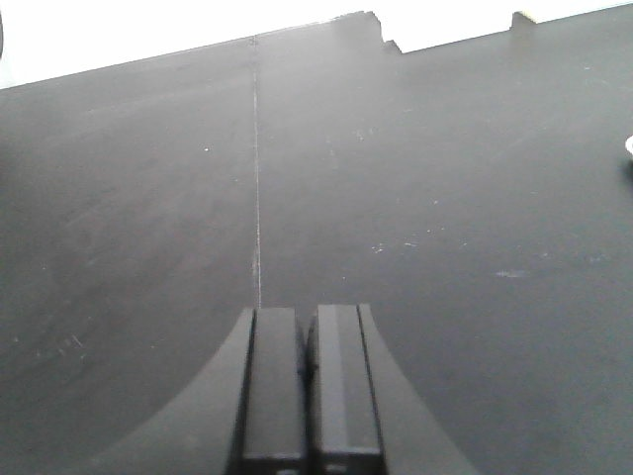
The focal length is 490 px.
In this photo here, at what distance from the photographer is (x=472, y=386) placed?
236 mm

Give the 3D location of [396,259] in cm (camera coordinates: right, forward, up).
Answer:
(5.8, 31.3, -2.9)

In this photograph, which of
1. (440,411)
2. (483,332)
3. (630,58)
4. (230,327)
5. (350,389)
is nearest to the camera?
(350,389)

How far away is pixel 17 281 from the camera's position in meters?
0.37

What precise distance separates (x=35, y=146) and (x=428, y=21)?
472mm

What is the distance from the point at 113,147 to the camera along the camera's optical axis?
1.720 feet

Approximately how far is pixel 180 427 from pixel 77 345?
26.7 cm

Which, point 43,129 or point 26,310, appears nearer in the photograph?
point 26,310

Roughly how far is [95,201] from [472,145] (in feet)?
1.08

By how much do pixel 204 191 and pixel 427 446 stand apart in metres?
0.37

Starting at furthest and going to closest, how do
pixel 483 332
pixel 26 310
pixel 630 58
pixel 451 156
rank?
1. pixel 630 58
2. pixel 451 156
3. pixel 26 310
4. pixel 483 332

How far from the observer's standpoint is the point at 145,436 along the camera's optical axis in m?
0.07

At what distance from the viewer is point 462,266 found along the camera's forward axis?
297mm

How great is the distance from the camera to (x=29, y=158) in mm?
543

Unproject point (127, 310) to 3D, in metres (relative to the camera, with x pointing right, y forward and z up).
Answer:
(-0.118, 0.322, -0.062)

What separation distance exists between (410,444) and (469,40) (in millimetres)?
584

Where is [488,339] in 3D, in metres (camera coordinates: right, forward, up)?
(0.094, 0.254, -0.065)

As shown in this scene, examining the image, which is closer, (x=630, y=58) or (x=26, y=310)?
(x=26, y=310)

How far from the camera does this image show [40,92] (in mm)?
721

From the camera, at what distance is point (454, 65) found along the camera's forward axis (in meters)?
0.53

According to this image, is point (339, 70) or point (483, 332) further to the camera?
point (339, 70)

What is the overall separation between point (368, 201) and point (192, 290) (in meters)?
0.14

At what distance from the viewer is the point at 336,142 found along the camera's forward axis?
1.466ft
